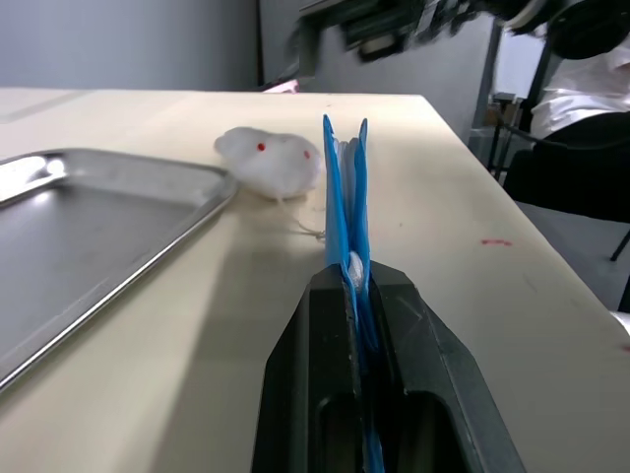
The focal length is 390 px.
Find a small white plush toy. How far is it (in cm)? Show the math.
Position in the image: (279, 165)
Edge pixels: (216, 138), (317, 180)
Span in pixels = √((317 − 216)² + (180 − 138)²) = 109 px
Physical span ≈ 8.3 cm
Depth = focal length × physical span ÷ span in pixels = 390 × 8.3 ÷ 109 = 29.7 cm
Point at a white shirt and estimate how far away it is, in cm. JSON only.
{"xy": [587, 88], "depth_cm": 105.6}
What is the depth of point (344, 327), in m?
0.067
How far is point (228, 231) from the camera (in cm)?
26.8
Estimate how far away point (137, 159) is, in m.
0.329
